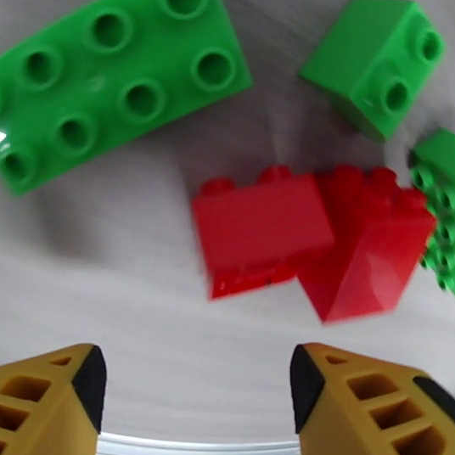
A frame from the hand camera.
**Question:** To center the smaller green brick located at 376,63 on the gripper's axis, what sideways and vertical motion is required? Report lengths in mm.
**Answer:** It's 42 mm right and 80 mm up in the gripper's frame.

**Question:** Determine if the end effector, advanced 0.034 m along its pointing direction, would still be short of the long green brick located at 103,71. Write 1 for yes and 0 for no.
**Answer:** 0

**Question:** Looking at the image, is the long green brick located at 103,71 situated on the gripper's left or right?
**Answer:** Hmm, left.

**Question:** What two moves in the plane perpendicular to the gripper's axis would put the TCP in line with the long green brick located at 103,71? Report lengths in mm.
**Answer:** The in-plane displacement from the gripper axis to the long green brick located at 103,71 amounts to 19 mm left and 75 mm up.

